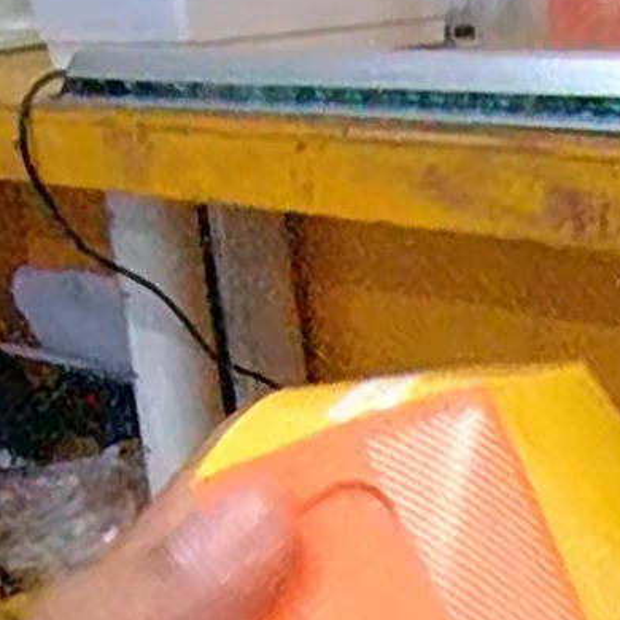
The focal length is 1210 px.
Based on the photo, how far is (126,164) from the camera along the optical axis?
55.9 centimetres

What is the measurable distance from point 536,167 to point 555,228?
22 mm

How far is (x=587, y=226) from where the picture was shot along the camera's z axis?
1.333 ft

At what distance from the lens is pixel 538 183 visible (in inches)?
16.36

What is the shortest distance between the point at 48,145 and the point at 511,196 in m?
0.268

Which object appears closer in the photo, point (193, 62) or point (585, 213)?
point (585, 213)

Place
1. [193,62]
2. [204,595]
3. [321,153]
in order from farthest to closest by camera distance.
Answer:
[193,62] → [321,153] → [204,595]

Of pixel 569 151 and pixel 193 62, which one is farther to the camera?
pixel 193 62

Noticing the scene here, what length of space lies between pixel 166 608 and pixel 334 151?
1.084ft

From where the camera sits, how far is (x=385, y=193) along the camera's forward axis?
18.10 inches

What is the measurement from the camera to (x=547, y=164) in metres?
0.411

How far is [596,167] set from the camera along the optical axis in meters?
0.398

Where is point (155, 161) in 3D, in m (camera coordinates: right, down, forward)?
(-0.070, -0.068, 0.553)

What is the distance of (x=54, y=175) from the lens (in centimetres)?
59.0

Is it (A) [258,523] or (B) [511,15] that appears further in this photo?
(B) [511,15]

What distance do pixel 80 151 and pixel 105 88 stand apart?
3.3 cm

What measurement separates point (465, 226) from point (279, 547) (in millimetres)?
288

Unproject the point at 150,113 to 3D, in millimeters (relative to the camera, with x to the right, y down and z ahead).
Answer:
(-71, -87, 538)

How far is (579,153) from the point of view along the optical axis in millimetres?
402

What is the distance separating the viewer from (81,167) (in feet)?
1.894

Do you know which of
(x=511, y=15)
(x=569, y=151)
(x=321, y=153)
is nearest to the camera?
(x=569, y=151)

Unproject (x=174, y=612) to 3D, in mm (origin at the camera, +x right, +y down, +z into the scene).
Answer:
(-18, 40, 160)

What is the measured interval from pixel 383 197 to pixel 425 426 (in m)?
0.291
